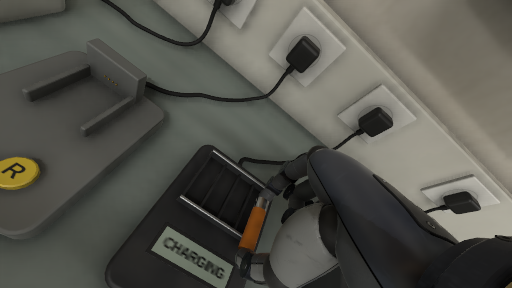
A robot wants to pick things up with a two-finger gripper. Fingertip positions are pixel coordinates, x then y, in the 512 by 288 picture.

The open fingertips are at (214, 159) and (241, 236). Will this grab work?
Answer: No

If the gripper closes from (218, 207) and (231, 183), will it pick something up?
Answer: No

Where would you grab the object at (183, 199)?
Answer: [[186, 167], [253, 212]]

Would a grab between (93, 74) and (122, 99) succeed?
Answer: No

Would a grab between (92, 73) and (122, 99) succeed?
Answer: No

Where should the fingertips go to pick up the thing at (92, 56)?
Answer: [[52, 66], [129, 119]]

